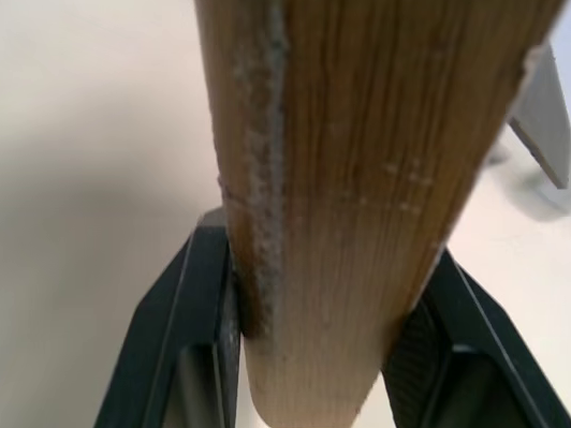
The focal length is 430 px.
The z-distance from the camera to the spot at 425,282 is 6.2 centimetres.
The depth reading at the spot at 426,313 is 6.3 centimetres.
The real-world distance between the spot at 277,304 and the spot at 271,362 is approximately 2.0 centimetres.
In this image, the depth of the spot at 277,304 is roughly 6.5 centimetres.
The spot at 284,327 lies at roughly 6.9 centimetres from the camera.
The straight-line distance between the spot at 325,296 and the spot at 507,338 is 2.6 centimetres.
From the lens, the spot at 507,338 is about 6.3 centimetres away.
